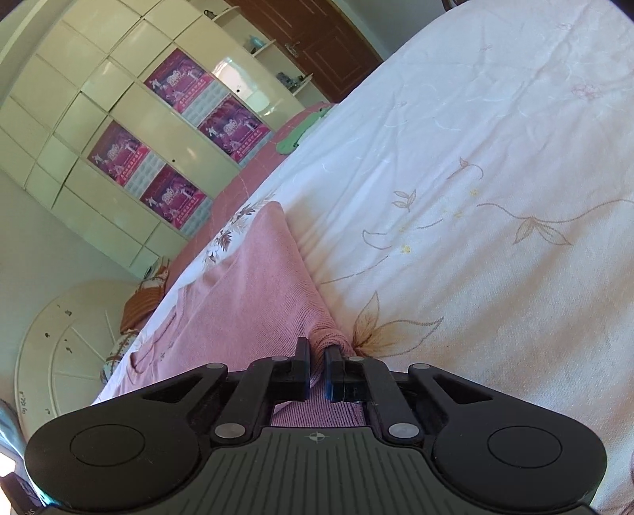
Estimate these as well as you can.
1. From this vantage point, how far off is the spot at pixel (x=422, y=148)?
226 mm
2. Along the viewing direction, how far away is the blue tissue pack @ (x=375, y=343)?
I can't find the blue tissue pack in this picture.
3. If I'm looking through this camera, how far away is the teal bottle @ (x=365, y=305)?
I don't see a teal bottle.
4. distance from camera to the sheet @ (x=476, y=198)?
164 mm
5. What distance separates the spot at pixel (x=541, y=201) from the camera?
129 mm
